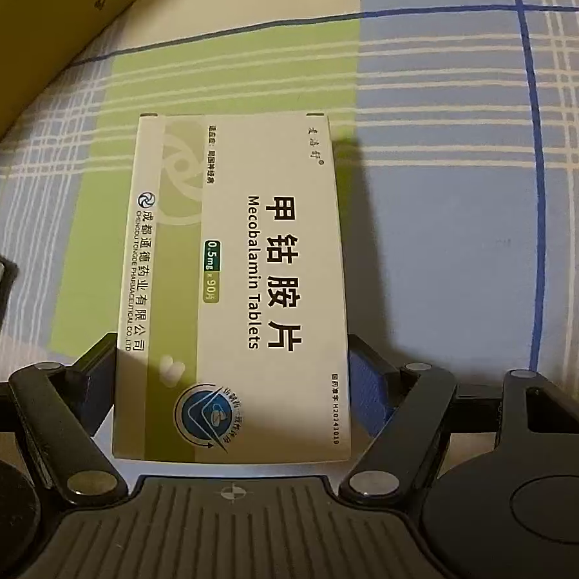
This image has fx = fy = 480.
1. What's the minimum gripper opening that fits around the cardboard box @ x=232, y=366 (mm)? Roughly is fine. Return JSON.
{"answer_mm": 63}
